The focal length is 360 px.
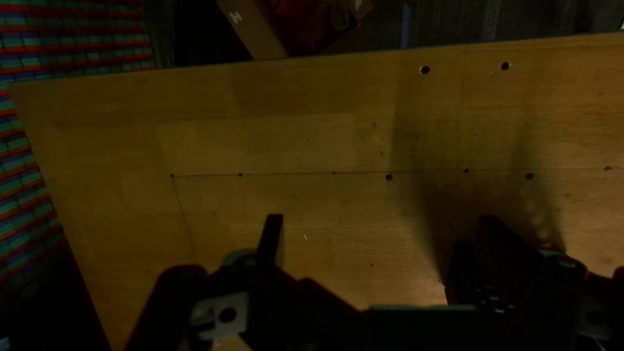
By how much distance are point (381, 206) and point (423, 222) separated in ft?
0.190

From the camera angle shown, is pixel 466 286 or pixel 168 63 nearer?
pixel 466 286

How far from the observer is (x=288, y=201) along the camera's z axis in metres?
0.487

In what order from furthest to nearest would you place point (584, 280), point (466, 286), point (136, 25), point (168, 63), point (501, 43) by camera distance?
1. point (168, 63)
2. point (136, 25)
3. point (466, 286)
4. point (501, 43)
5. point (584, 280)

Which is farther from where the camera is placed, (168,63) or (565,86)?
(168,63)

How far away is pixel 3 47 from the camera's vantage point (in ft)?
2.520

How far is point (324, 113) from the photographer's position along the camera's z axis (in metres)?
0.430

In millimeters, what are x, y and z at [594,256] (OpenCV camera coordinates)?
(345, 97, 439)

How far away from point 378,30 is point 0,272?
1.194 m

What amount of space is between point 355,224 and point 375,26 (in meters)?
0.905

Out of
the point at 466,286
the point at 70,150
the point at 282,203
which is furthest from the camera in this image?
the point at 70,150

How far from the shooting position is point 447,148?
0.420 metres

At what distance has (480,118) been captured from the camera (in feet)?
1.313

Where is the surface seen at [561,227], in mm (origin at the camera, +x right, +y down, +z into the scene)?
(299, 61, 433)

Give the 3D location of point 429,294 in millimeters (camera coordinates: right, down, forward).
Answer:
(163, 164, 503)

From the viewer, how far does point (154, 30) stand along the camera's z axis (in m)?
1.279

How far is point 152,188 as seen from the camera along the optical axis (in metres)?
0.523

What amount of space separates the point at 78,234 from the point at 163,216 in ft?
0.566

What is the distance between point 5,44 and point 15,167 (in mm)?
266

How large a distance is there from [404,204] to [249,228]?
8.67 inches

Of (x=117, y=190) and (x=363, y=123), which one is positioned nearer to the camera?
(x=363, y=123)

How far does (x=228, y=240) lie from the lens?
531mm

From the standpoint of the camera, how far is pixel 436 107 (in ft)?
1.327
